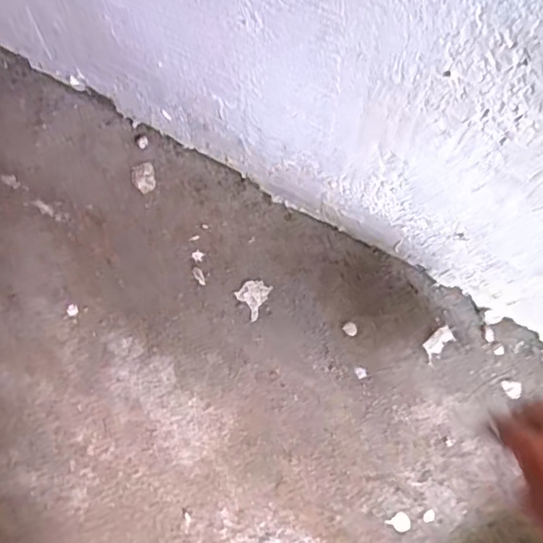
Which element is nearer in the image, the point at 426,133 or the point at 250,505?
the point at 426,133

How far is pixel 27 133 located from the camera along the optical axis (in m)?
0.689

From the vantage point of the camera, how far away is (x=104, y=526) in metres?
0.531

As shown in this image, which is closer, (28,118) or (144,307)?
(144,307)

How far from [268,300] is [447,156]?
0.855 ft

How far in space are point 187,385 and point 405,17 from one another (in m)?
0.406

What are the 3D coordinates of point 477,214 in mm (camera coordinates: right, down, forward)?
(174, -48, 459)

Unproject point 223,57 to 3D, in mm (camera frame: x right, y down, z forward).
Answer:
(-41, -183, 465)

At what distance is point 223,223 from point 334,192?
14.7cm

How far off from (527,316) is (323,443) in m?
0.245

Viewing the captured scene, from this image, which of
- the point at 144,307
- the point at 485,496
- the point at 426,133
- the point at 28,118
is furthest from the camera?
the point at 28,118

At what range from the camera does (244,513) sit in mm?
529

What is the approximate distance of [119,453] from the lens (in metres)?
0.553

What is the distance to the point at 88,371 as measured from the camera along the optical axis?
1.909 feet

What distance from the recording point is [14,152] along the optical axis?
678mm

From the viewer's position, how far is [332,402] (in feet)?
1.849

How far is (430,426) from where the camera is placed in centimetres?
55.0

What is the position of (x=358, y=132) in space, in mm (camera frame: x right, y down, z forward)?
(72, -116, 451)

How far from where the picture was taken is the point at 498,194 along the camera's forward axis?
0.420 metres

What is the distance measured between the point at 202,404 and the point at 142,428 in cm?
6.5

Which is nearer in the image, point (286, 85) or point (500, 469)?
point (286, 85)

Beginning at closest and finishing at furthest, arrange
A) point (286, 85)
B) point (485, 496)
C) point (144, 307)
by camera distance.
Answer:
point (286, 85)
point (485, 496)
point (144, 307)

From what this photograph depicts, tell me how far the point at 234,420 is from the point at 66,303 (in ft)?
0.755
